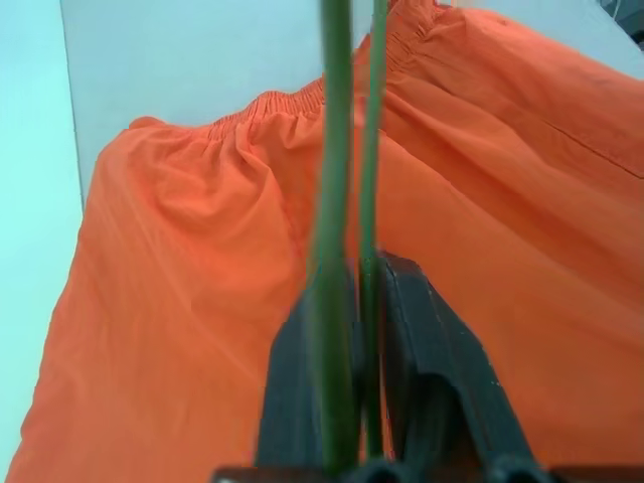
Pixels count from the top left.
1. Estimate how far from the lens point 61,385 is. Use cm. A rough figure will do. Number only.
23
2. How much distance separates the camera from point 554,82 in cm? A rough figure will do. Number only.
19
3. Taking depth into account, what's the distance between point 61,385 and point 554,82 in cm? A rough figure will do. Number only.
32
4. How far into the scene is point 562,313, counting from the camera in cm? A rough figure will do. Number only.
17
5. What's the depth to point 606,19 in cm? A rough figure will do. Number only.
23
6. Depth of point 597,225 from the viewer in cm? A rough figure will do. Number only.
17
